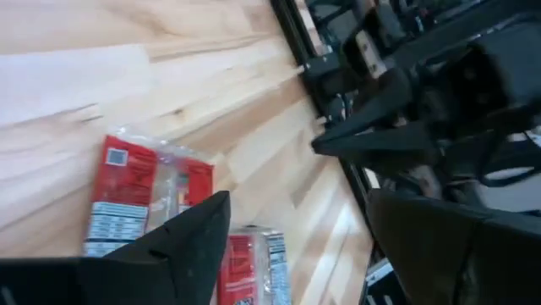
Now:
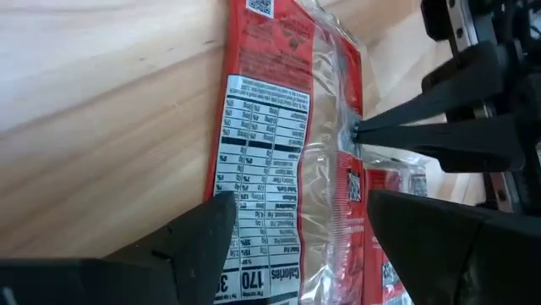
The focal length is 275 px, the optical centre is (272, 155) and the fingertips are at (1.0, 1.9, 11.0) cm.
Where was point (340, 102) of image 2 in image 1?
[175, 207]
